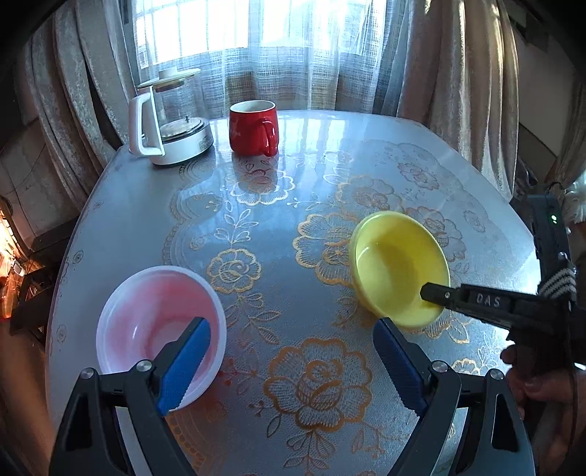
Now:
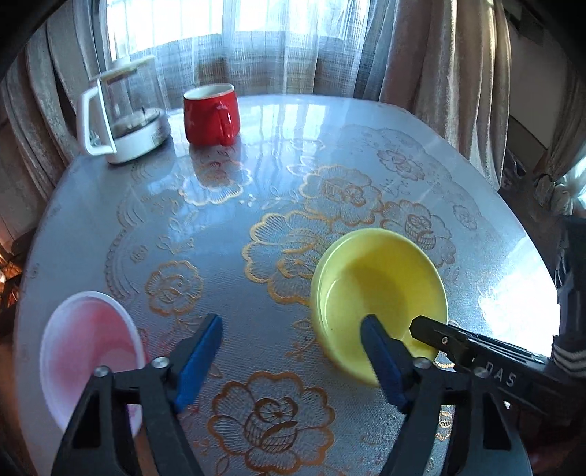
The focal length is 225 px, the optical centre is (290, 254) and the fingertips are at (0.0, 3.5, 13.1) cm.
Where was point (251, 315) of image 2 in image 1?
[303, 292]
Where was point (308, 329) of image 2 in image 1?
[349, 305]
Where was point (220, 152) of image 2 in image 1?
[263, 161]
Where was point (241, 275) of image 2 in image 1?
[293, 262]
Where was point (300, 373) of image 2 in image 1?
[344, 339]
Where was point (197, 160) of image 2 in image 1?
[243, 167]
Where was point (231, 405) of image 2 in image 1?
[286, 367]
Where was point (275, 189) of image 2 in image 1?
[315, 194]
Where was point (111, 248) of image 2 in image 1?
[168, 238]
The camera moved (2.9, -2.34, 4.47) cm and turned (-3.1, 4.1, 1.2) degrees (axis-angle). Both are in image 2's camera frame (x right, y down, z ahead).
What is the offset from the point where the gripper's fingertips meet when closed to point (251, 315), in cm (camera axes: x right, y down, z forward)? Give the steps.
Match in image 1: (303, 292)
Lens distortion: small
Corrected for the turn = (303, 292) rotated by (3.1, -4.1, -1.2) degrees = (288, 279)
Parallax in x = 288 - 251 = 37 px
Pixels from centre = 288 - 290 = -2 px
Depth = (focal length * move right - pixels from centre * move ahead) / parallax = (225 * 2.9 - (-2) * 4.47) / 37 = (652.5 - (-8.94)) / 37 = 661.44 / 37 = 17.9 cm
Right of the camera ≈ -3.2 cm
Down from the camera ≈ 5.0 cm
Offset = (right, down, depth) - fingertips = (-3.2, 5.0, 17.9) - (0.0, 3.5, 13.1) = (-3.2, 1.5, 4.8) cm
If I closed now, would that point be between the fingertips? no
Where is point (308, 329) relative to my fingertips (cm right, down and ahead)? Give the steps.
Match in image 1: (349, 305)
Lens distortion: small
Corrected for the turn = (349, 305) rotated by (3.1, -4.1, -1.2) degrees = (332, 291)
Parallax in y = 291 - 329 = -38 px
Pixels from centre = 291 - 254 = 37 px
Depth = (focal length * move down - pixels from centre * move ahead) / parallax = (225 * (-2.34) - 37 * 4.47) / (-38) = (-526.5 - 165.39) / (-38) = -691.89 / (-38) = 18.2 cm
Right of the camera ≈ 1.4 cm
Down from the camera ≈ 6.3 cm
Offset = (right, down, depth) - fingertips = (1.4, 6.3, 18.2) - (0.0, 3.5, 13.1) = (1.4, 2.8, 5.1) cm
If I closed now, would that point be between the fingertips? no
